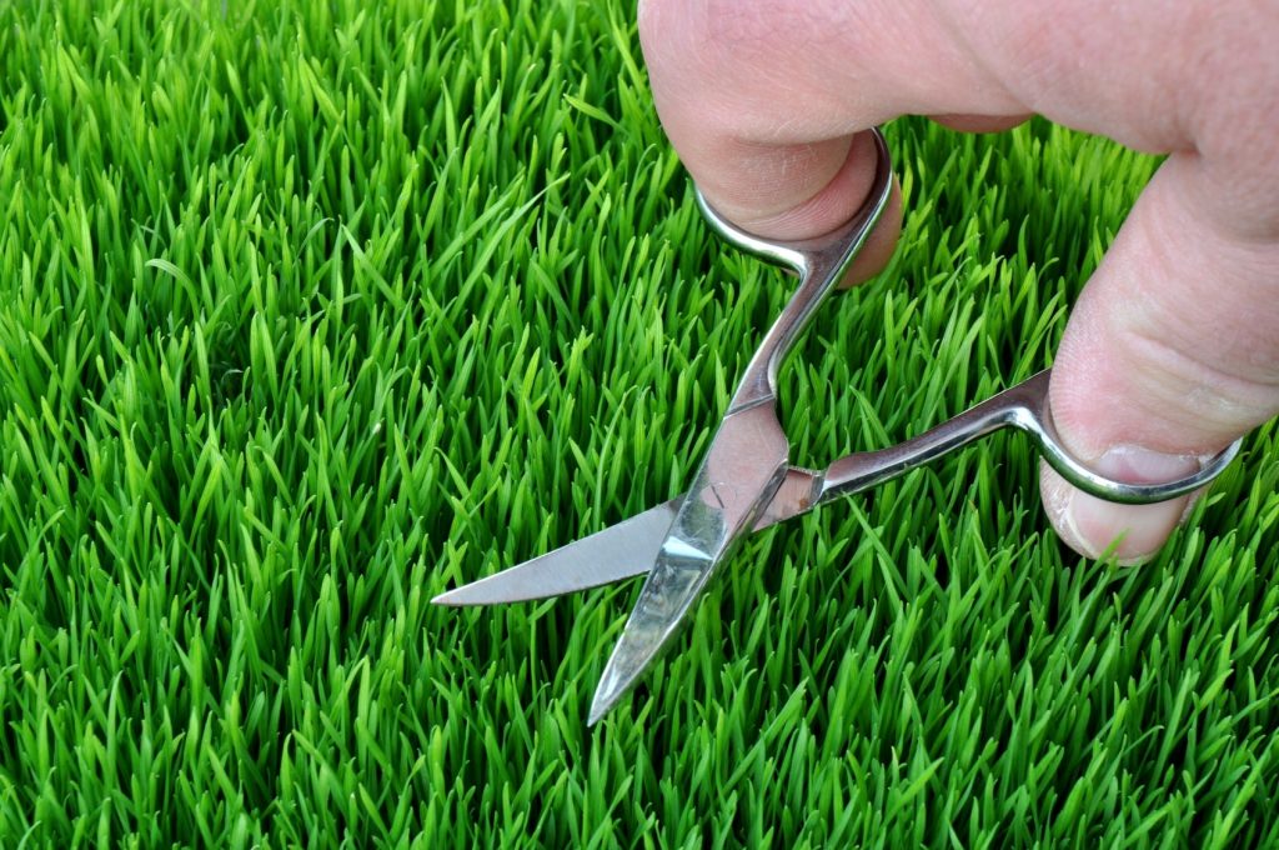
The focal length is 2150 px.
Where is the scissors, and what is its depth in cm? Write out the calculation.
Position in the image: (765, 469)
Edge pixels: (439, 603), (1047, 373)
Span in the image = sqrt((1047 - 439)^2 + (603 - 373)^2) = 650 px
Real span: about 7.6 cm
Depth = focal length * real span / span in the image = 2150 * 7.6 / 650 = 25.1 cm
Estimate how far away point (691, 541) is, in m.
0.247
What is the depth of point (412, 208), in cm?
29.4
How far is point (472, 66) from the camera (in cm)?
31.7
